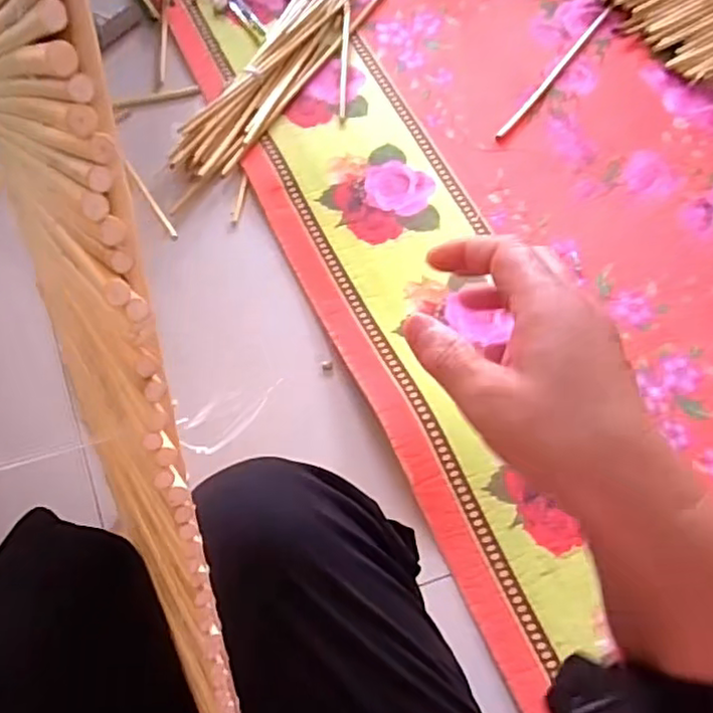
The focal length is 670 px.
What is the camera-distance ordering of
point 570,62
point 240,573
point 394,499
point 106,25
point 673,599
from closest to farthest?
point 673,599 → point 240,573 → point 394,499 → point 106,25 → point 570,62

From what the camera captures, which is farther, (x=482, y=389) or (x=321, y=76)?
(x=321, y=76)

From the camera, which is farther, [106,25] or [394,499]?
[106,25]

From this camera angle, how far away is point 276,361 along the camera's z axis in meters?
0.885

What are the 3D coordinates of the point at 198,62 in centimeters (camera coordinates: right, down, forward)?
(-25.8, -46.3, 106.7)

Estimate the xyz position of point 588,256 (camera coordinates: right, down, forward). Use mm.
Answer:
(316, -136, 1000)

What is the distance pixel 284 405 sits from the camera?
0.872 metres

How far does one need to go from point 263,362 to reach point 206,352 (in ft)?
0.261

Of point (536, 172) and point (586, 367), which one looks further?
point (536, 172)

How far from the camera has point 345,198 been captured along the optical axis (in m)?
0.986

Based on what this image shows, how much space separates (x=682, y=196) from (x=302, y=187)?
0.559m

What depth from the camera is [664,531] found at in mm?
249

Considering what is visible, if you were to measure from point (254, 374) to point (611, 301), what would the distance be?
0.498m

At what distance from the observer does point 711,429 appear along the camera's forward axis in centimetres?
89.8

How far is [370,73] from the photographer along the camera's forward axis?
3.590 ft

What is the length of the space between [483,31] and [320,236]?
0.491 m

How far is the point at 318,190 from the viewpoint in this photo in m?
0.985

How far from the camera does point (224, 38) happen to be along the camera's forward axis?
1101 millimetres

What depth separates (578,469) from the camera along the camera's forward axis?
0.254 metres

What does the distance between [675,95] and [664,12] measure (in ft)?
0.523

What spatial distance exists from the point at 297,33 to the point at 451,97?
26.5cm

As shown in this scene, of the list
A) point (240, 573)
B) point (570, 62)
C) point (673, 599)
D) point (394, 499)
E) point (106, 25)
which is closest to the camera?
point (673, 599)

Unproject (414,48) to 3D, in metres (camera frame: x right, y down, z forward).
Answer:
(0.084, -0.494, 1.137)
